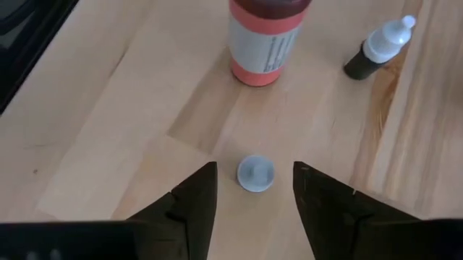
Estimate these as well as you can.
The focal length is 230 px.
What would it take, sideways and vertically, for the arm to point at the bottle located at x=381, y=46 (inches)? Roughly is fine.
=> 3 inches to the right and 2 inches up
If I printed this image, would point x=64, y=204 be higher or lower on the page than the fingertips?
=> lower
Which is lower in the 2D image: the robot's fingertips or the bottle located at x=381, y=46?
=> the robot's fingertips
